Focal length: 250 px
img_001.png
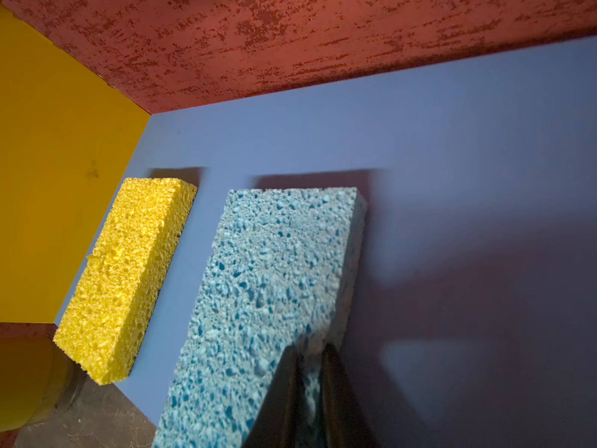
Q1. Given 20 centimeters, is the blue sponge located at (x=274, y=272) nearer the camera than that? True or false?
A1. True.

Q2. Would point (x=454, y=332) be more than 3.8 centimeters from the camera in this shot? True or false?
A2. True.

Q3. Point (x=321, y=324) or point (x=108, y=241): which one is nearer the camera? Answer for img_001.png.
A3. The nearer one is point (x=321, y=324).

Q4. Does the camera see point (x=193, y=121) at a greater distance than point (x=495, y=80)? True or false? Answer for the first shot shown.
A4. True.

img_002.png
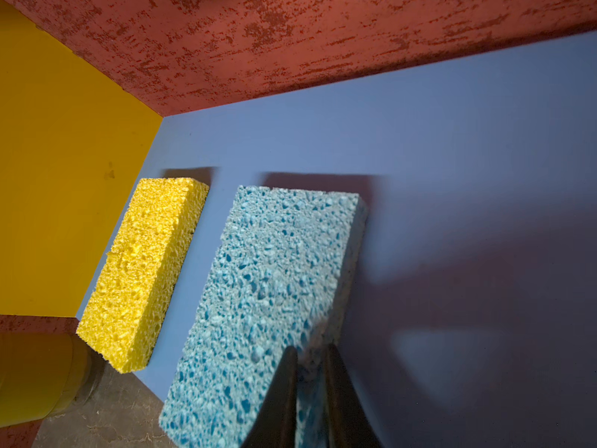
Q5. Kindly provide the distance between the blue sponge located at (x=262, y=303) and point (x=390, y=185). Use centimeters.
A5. Roughly 7.8 centimeters in a straight line.

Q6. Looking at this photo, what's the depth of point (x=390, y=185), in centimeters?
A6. The camera is 11.8 centimeters from point (x=390, y=185).

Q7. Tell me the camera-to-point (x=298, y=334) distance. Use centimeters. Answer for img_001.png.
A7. Estimated at 9.1 centimeters.

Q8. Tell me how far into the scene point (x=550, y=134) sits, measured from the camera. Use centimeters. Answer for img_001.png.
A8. It's roughly 9.0 centimeters from the lens.

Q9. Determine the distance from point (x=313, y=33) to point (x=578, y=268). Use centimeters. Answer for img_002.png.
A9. About 31.5 centimeters apart.

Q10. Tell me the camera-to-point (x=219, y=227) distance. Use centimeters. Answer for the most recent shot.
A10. Close to 17.2 centimeters.

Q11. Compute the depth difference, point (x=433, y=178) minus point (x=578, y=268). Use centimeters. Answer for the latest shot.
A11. It's 3.2 centimeters farther away.

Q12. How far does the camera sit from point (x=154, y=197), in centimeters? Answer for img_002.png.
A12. Close to 19.8 centimeters.

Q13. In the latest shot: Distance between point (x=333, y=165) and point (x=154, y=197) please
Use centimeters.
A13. 14.4 centimeters

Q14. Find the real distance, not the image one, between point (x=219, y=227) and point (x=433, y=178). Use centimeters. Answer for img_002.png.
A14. Around 13.1 centimeters.

